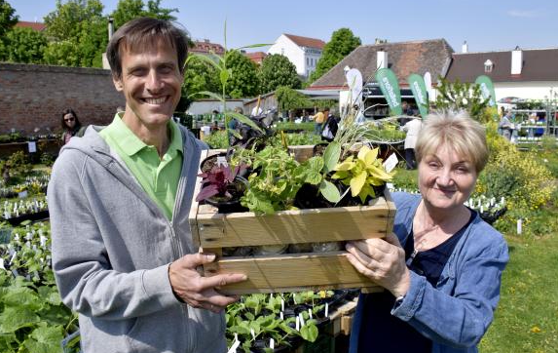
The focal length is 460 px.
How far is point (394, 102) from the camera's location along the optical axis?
14159 mm

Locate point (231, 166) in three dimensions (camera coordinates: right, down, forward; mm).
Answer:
(-150, -32, 1440)

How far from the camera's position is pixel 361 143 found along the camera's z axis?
167 centimetres

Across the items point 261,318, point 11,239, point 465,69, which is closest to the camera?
point 261,318

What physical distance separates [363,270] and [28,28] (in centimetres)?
4092

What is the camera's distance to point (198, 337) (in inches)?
65.1

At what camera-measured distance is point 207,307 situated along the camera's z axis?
1439 millimetres

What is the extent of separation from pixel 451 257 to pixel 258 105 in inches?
38.0

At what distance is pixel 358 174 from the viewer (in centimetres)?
138

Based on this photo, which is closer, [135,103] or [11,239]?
[135,103]

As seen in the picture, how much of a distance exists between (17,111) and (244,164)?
58.5 feet

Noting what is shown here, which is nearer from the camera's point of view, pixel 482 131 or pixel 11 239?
pixel 482 131

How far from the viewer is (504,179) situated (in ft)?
25.4

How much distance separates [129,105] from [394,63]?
36552mm

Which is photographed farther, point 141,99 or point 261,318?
point 261,318

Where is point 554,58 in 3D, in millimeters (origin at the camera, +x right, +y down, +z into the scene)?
(21204, -9103, 34850)

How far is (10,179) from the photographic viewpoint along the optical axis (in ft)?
33.9

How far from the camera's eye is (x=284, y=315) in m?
3.34

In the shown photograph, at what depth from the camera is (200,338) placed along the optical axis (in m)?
1.66

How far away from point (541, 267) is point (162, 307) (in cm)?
579

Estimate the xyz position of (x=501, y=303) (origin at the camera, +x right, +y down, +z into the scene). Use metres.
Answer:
(2.39, 1.37, 4.87)

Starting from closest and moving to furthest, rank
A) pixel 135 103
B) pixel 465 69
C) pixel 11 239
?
pixel 135 103, pixel 11 239, pixel 465 69

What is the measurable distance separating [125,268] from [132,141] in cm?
45
